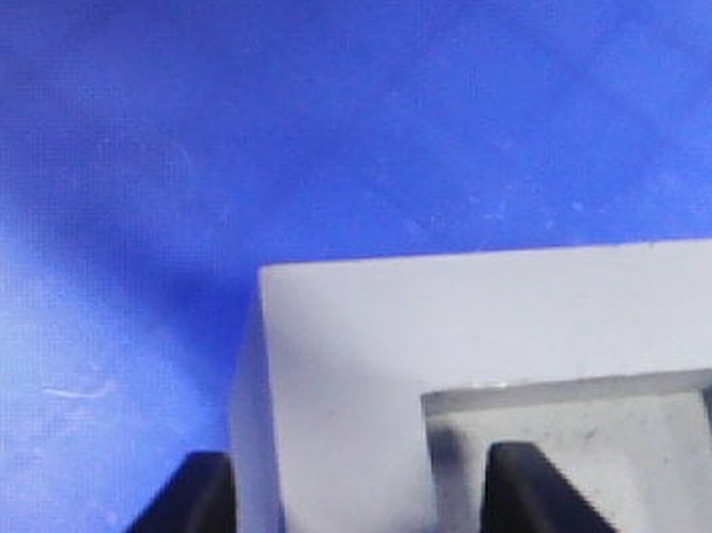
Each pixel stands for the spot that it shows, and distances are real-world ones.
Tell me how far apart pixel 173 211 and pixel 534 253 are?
0.105m

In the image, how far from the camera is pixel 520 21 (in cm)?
26.7

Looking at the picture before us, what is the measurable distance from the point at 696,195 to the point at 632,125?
0.025 metres

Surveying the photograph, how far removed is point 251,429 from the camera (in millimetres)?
163

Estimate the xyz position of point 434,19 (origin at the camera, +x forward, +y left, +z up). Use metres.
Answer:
(0.264, -0.021, 0.066)

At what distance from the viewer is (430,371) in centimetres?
14.2

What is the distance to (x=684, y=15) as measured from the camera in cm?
27.6

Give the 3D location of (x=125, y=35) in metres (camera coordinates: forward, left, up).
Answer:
(0.248, 0.058, 0.058)

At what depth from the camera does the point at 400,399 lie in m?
0.139

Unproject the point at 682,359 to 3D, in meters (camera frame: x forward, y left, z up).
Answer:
(0.148, -0.049, -0.014)

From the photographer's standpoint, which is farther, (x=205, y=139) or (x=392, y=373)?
(x=205, y=139)

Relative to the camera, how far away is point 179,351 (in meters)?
0.217

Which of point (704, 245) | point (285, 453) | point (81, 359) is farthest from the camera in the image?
point (81, 359)

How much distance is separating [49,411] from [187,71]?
0.298 feet

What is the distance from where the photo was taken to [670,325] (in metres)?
0.150

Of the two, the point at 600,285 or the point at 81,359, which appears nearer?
the point at 600,285

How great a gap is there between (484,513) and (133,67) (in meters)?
0.165

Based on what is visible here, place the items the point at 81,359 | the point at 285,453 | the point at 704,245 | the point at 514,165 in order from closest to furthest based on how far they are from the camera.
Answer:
the point at 285,453 → the point at 704,245 → the point at 81,359 → the point at 514,165

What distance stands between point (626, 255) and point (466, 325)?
0.096ft

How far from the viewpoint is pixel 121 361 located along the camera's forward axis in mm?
215

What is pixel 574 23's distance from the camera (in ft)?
0.885

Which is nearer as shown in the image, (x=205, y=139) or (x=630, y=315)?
(x=630, y=315)

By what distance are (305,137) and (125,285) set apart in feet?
0.190
